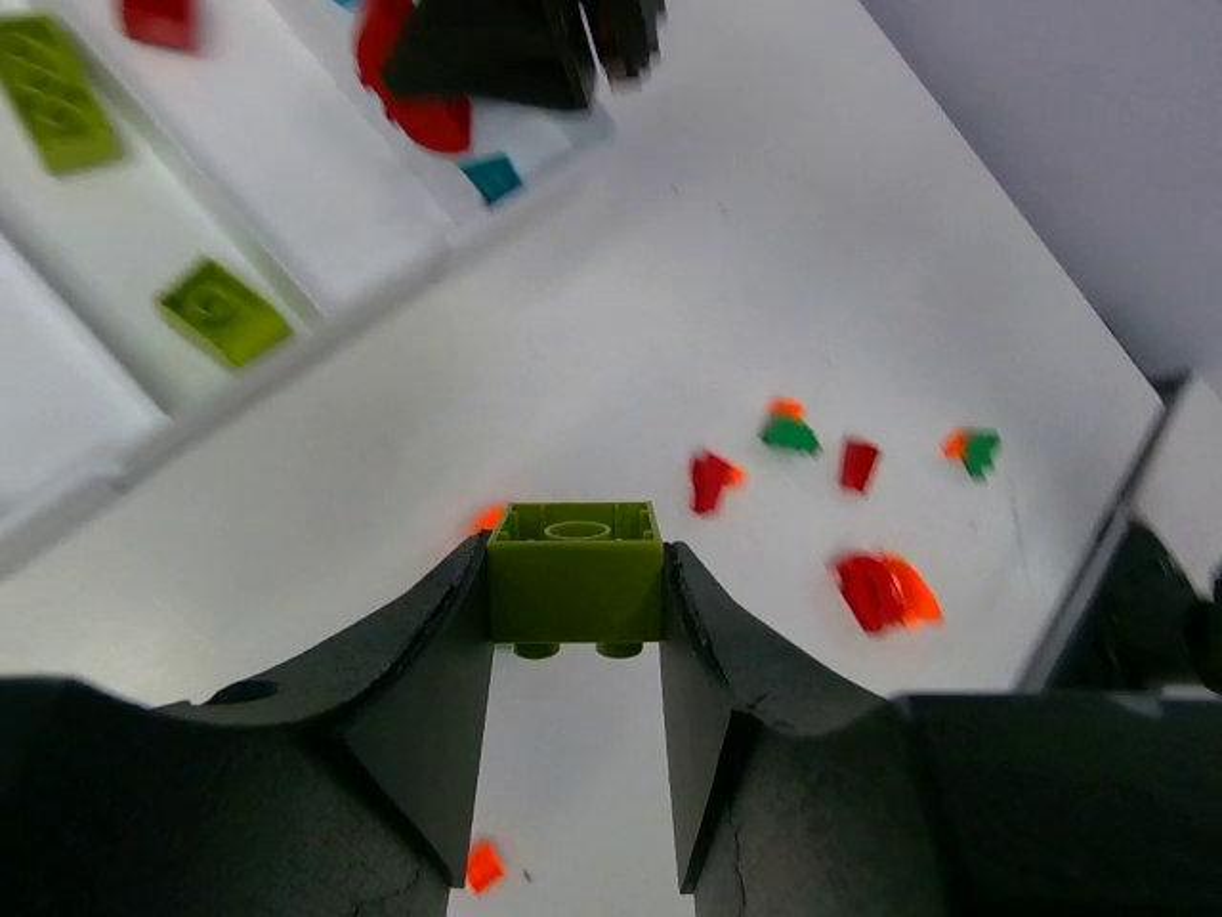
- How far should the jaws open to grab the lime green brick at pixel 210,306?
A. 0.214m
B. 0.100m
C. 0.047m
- C
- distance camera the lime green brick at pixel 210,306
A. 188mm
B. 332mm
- B
